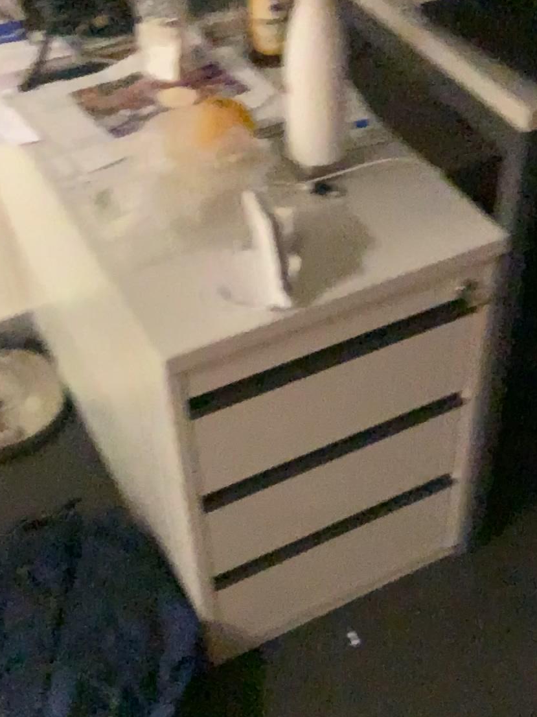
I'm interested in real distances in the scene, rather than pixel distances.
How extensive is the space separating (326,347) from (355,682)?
547mm

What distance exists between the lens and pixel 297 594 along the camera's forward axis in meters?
1.44

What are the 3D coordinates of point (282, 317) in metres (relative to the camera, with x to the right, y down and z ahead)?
(0.01, -0.04, 1.08)

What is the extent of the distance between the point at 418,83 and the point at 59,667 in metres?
1.33

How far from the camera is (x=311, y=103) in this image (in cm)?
122

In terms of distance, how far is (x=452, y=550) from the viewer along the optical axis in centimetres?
155

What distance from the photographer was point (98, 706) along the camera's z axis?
127 centimetres

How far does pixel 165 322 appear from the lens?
108 cm

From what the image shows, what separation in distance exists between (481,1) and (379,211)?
1.09ft

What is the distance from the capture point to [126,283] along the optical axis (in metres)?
1.13

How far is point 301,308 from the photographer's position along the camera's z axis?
1.09 meters

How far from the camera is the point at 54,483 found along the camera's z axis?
1746 millimetres

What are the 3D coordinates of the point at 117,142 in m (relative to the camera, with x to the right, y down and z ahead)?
(-0.19, -0.27, 1.32)

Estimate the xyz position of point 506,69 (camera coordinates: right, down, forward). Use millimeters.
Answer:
(262, -319, 1138)

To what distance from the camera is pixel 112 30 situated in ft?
4.77
